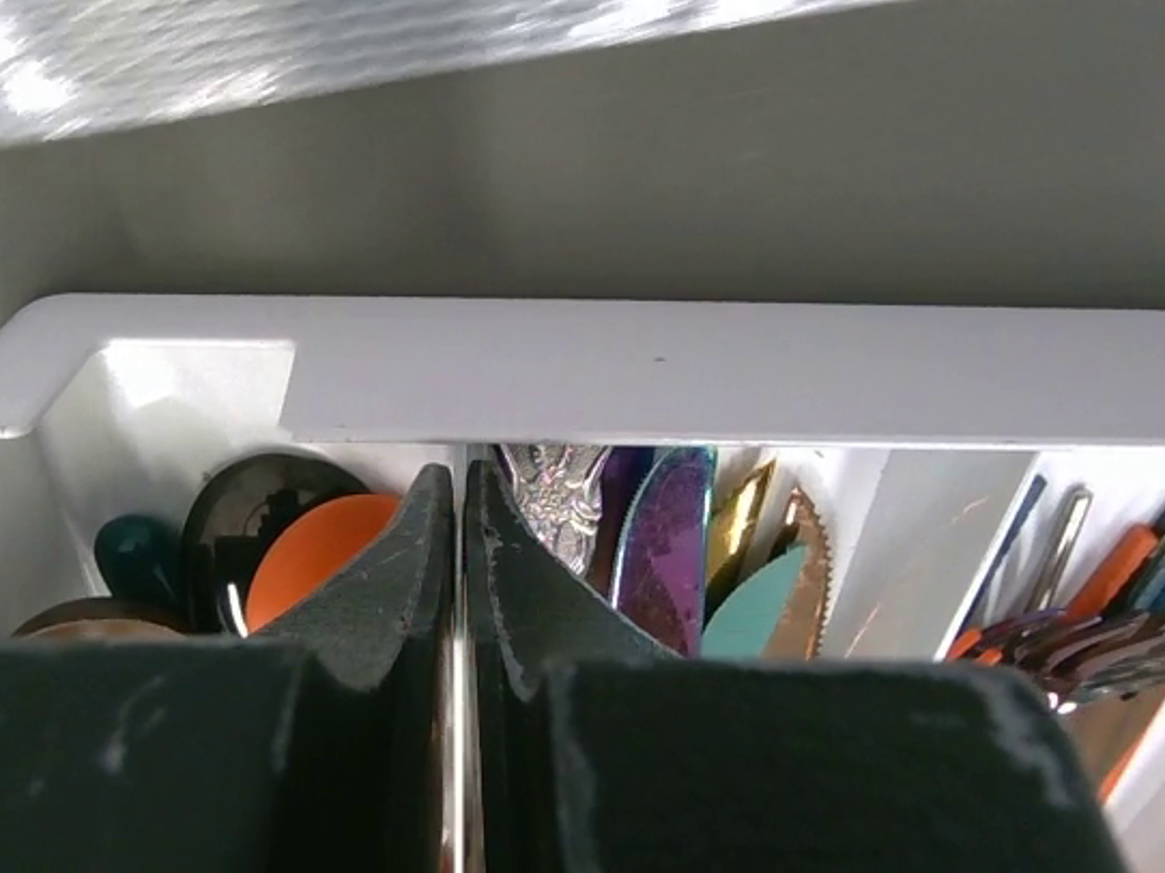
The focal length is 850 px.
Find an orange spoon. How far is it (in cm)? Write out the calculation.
Location: (336, 530)
Opposite edges: (246, 606), (377, 495)
Apparent size = sqrt((377 - 246)^2 + (606 - 495)^2) = 172 px
Real size: about 3.0 cm
Distance from the camera = focal length * real size / apparent size = 850 * 3.0 / 172 = 14.8 cm
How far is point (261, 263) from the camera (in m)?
0.137
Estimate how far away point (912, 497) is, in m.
0.162
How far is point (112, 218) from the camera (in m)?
0.132
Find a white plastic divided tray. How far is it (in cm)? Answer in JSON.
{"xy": [914, 416], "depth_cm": 11.4}
